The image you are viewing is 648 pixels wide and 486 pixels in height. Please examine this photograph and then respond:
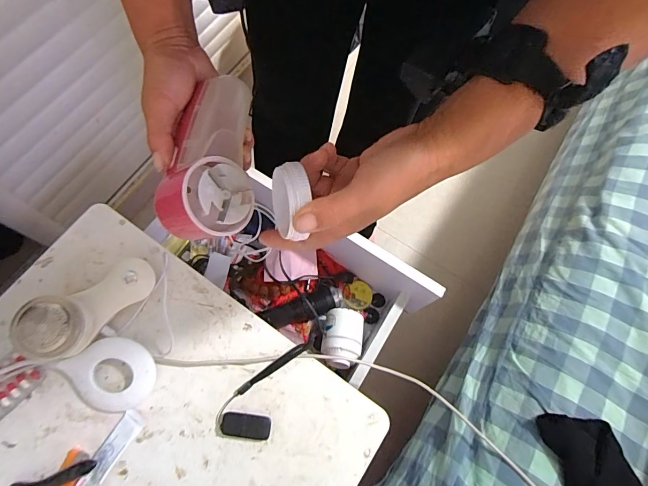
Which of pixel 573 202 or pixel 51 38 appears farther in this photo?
pixel 573 202

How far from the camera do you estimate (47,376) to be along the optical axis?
1.320 ft

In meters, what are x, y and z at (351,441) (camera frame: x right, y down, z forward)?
(0.030, 0.225, 0.423)

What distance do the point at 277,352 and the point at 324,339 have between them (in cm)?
12.7

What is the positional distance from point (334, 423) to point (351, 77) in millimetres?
510

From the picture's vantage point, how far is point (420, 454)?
481 millimetres

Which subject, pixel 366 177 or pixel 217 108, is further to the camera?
pixel 217 108

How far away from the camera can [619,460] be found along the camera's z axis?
0.43 metres

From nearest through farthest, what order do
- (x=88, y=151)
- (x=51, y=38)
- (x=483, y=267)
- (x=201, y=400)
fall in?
(x=201, y=400) < (x=51, y=38) < (x=88, y=151) < (x=483, y=267)

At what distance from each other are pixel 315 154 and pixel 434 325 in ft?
2.61

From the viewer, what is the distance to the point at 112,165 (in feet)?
2.56

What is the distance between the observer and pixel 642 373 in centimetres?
48.0

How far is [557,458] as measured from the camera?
16.86 inches

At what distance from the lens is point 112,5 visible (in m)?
0.59

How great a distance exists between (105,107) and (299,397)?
2.132ft

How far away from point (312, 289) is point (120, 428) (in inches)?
12.89

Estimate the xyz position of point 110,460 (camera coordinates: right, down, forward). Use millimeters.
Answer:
(-228, 230, 376)

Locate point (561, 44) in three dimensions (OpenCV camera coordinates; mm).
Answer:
(140, -118, 233)

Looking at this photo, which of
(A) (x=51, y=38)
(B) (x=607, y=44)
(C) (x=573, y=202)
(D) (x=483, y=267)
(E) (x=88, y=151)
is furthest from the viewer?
(D) (x=483, y=267)

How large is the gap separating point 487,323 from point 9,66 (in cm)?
79.6

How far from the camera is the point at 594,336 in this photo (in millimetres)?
489

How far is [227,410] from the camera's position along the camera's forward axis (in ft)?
1.35

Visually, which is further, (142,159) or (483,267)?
(483,267)
